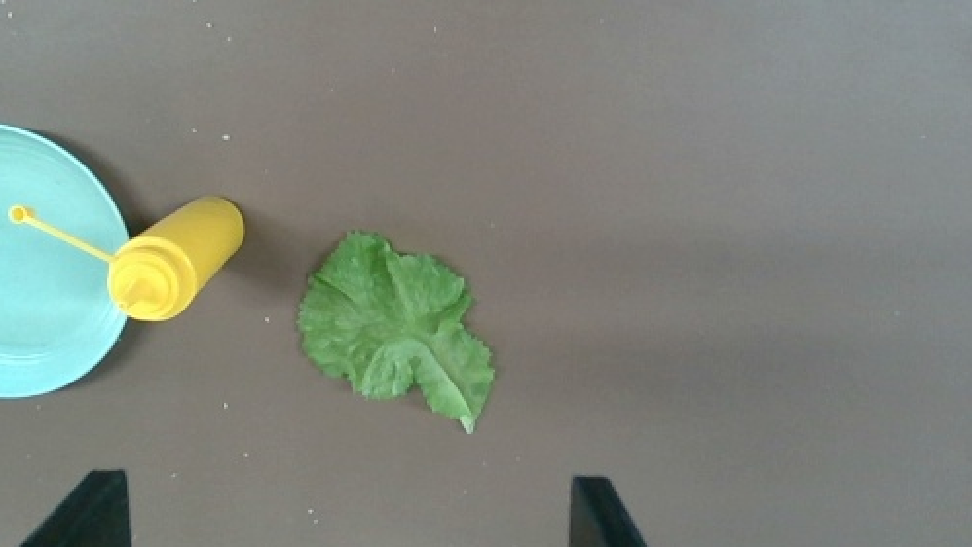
Sideways bump of the yellow squeeze bottle at (156, 273) with the gripper: trailing edge is left or right, camera view?
[A] right
[B] left
[A] right
Which side edge of the frame is the yellow squeeze bottle at (156, 273) farthest from: left or right?
[A] left
[B] right
[B] right
